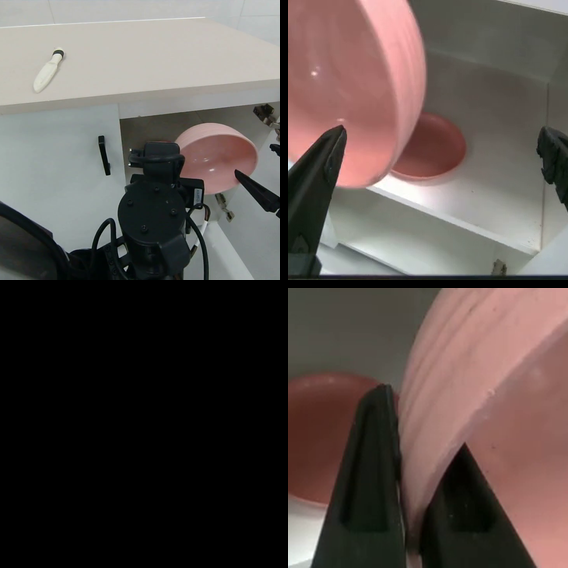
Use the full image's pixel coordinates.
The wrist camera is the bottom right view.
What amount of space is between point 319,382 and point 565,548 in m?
0.343

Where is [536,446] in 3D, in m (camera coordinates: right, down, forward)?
(0.039, 0.007, 0.163)

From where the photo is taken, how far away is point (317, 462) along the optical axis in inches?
15.62

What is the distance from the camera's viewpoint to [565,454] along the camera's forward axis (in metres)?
0.167

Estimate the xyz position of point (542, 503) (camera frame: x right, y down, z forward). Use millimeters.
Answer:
(42, 28, 168)

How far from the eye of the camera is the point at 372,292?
605 millimetres

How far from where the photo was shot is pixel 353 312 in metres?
0.567

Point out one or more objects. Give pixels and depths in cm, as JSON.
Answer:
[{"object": "pink plate", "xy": [300, 438], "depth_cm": 41.1}]

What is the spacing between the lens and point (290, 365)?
19.07 inches

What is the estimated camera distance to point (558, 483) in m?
0.169

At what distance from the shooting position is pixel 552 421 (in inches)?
6.37

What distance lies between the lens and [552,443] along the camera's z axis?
165mm
